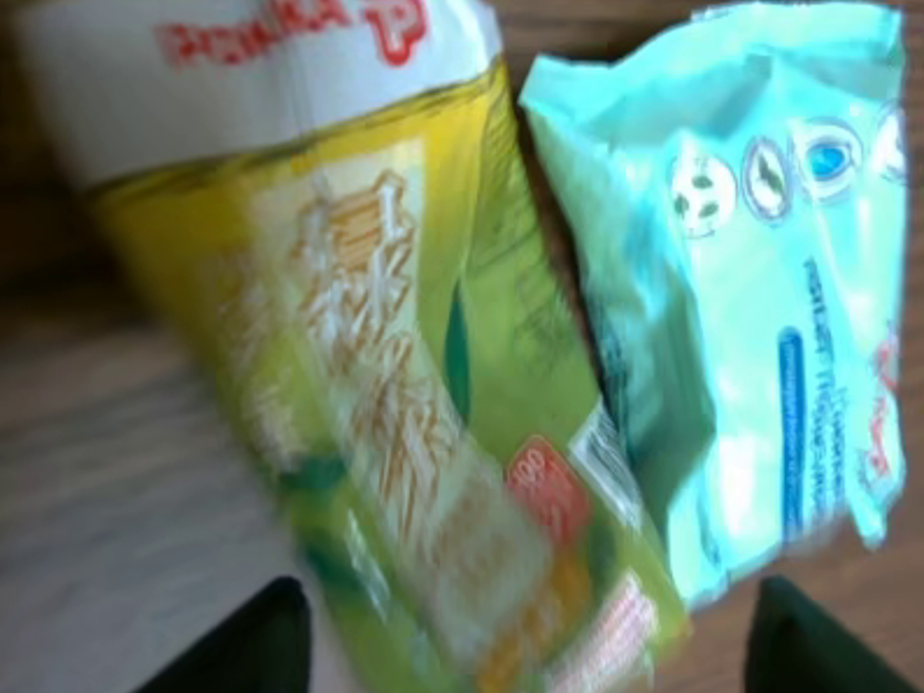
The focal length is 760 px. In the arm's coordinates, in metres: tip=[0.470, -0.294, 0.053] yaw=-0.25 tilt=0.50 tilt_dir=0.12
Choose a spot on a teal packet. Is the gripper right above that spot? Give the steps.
Teal packet: pixel (725, 140)
Where the gripper would land: (463, 558)
Gap right in the image ≈ 0.050 m
Gap up in the image ≈ 0.058 m
Image right, in the arm's axes = (cos(yaw), sin(yaw)) = (cos(-0.25), sin(-0.25)) = (0.969, -0.247)
Image up, in the arm's axes = (-sin(yaw), cos(yaw)) = (0.247, 0.969)
Move = gap right × image right + gap up × image up = 0.050 × (0.969, -0.247) + 0.058 × (0.247, 0.969) = (0.063, 0.044) m
Goal = tip + move = (0.470, -0.294) + (0.063, 0.044) = (0.533, -0.250) m
Length of the move = √(0.063² + 0.044²) = 0.077 m
Lined up (within 0.02 m)? 0.077 ≥ 0.02, so no
